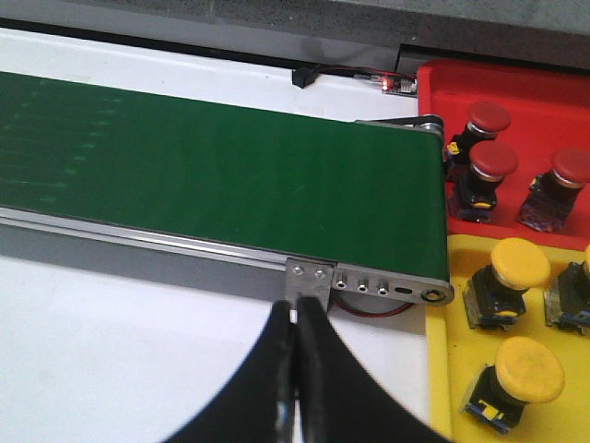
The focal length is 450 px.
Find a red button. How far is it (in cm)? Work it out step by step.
Position in the image: (489, 115)
Edges: (468, 117), (510, 117)
Size in the image = 510 - 468 = 42 px
Physical size ≈ 3.5 cm
Distance from the camera = focal length * physical size / size in the image = 450 * 3.5 / 42 = 37.5 cm
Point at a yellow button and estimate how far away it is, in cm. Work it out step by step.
Position in the image: (529, 371)
Edges: (496, 370), (562, 370)
Size in the image = 562 - 496 = 66 px
Physical size ≈ 3.7 cm
Distance from the camera = focal length * physical size / size in the image = 450 * 3.7 / 66 = 25.2 cm
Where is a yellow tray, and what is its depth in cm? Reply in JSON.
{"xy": [459, 350], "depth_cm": 34.0}
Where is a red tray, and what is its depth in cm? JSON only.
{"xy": [548, 103], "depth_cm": 53.0}
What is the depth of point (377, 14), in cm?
48.9
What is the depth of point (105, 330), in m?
0.345
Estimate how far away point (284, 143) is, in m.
0.379
